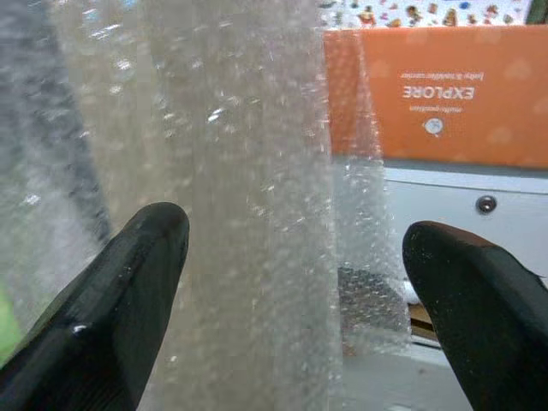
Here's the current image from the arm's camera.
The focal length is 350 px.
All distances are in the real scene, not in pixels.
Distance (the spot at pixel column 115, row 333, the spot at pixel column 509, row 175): 41 centimetres.
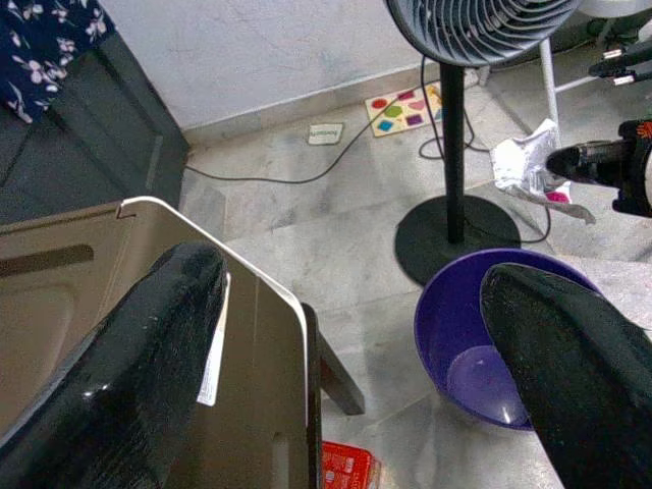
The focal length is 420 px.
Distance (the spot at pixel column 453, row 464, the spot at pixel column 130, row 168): 98 centimetres.
